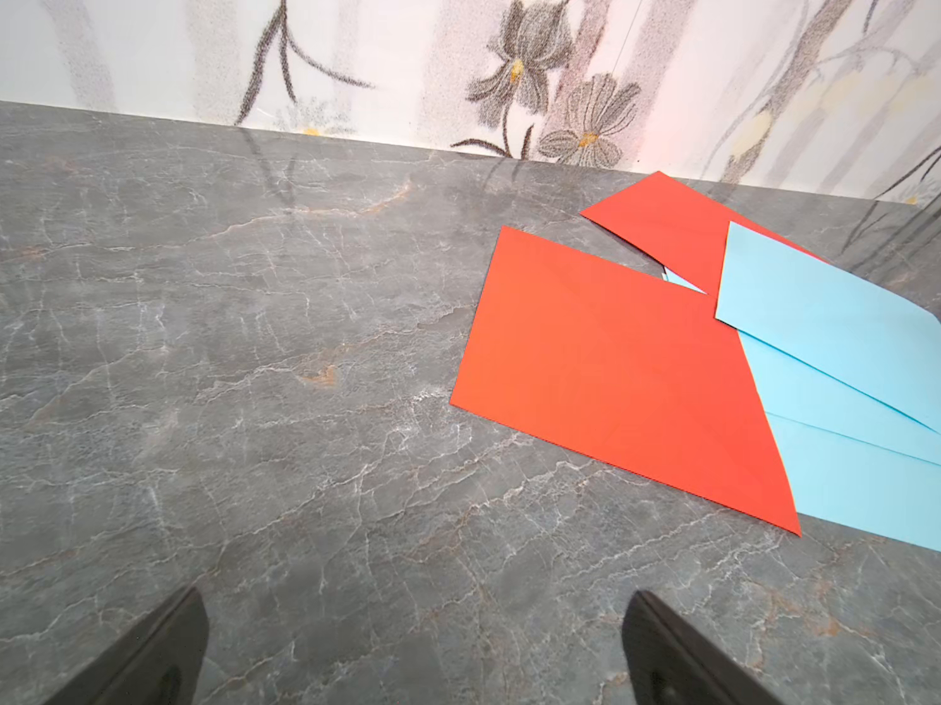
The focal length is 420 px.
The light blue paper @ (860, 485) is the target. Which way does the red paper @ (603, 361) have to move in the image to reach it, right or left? right
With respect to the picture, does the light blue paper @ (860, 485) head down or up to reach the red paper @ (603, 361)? up
